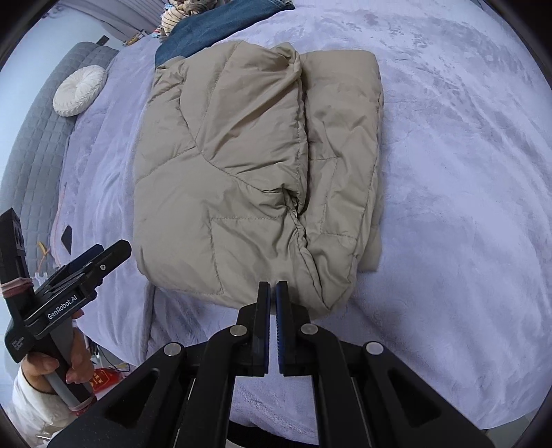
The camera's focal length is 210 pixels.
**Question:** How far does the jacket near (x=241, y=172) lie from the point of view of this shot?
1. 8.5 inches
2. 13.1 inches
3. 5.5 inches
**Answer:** 3.

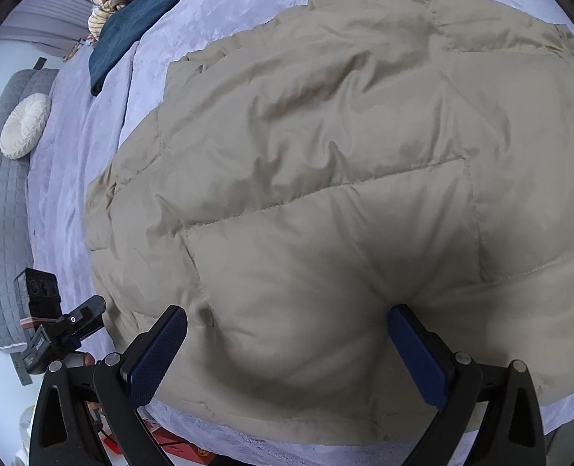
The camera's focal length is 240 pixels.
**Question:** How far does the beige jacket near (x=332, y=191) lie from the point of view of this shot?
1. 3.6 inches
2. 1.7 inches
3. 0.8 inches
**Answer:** 1.

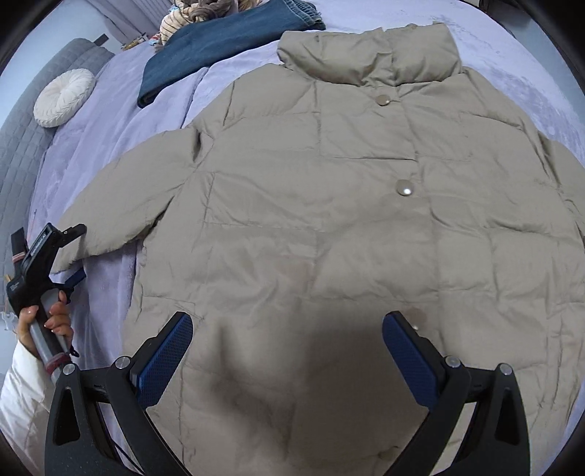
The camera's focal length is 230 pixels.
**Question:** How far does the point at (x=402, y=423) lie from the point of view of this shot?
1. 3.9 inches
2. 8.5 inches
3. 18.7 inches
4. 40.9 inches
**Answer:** 1.

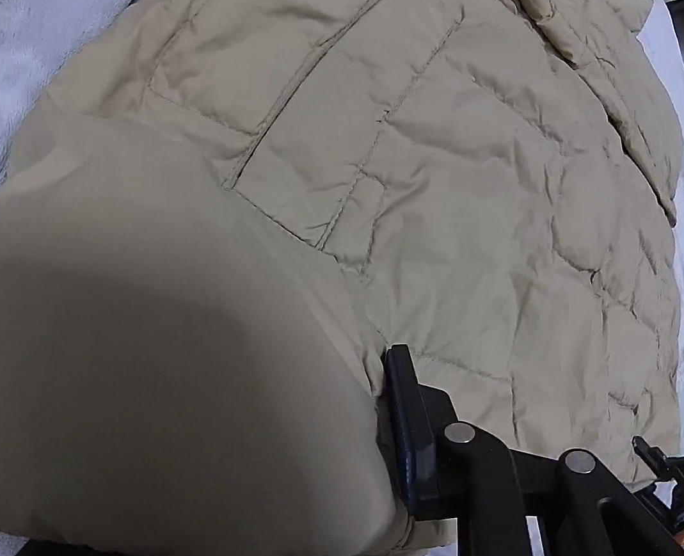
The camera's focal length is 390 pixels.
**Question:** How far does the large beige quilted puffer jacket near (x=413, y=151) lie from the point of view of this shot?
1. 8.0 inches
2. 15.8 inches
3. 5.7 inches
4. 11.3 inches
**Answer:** 3.

